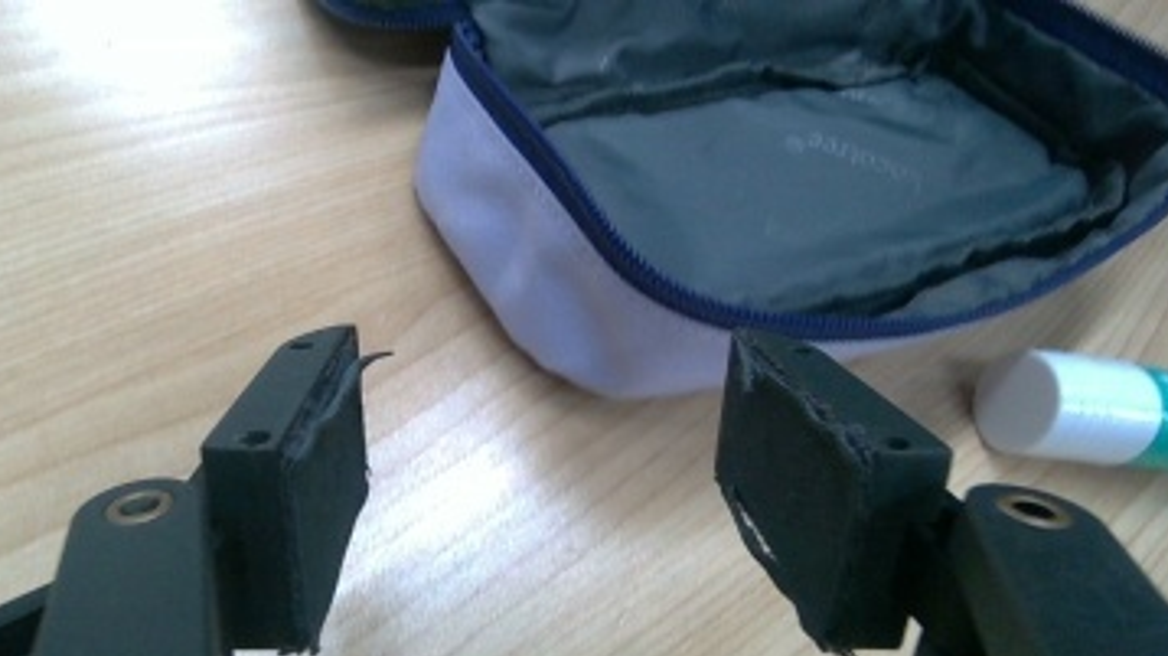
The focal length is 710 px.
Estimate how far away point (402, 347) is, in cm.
16.9
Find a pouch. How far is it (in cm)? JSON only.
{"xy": [787, 164], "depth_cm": 22.0}
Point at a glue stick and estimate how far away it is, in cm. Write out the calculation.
Position in the image: (1081, 409)
Edge pixels: (1078, 463), (1091, 356)
Apparent size = √((1091 − 1078)² + (463 − 356)²) = 108 px
Physical size ≈ 2.5 cm
Distance = focal length × physical size ÷ apparent size = 710 × 2.5 ÷ 108 = 16.4 cm
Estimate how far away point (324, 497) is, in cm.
7.9
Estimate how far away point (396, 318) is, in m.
0.17
